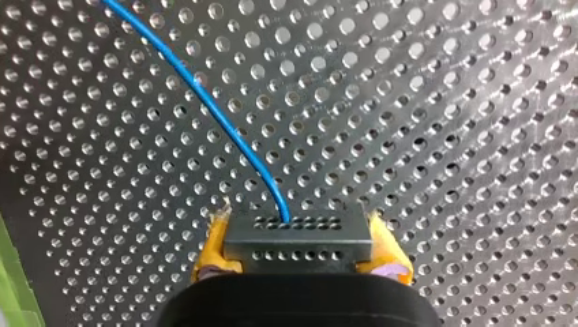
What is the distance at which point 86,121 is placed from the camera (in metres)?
0.30

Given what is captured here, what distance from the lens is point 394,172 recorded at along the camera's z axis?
0.943 feet

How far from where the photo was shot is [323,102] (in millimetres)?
271

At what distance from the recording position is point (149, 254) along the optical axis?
13.46 inches

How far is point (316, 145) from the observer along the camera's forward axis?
283 mm

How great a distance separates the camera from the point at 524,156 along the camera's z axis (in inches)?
10.49

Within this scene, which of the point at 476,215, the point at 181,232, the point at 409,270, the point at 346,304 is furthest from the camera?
the point at 181,232

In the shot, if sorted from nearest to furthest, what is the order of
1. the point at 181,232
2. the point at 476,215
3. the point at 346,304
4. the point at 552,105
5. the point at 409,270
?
the point at 346,304, the point at 409,270, the point at 552,105, the point at 476,215, the point at 181,232

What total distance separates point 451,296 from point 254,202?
0.550 ft

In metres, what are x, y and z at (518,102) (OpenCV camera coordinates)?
(0.142, -0.045, 0.256)

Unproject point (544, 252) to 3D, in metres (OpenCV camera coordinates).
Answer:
(0.179, 0.055, 0.291)

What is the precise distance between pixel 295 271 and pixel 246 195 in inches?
7.31

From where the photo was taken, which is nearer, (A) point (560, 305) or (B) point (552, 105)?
(B) point (552, 105)

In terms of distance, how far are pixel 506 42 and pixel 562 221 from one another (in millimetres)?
129

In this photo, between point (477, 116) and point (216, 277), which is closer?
point (216, 277)

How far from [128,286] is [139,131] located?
0.479 ft

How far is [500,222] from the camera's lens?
287mm

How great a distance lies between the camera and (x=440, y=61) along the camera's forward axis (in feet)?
0.82

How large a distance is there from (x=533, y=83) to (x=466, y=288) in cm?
15.5

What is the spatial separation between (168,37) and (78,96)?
0.273 ft

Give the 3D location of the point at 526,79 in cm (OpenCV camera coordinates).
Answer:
(14.2, -5.7, 24.8)

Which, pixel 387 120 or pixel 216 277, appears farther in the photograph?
pixel 387 120

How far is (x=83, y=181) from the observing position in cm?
32.3
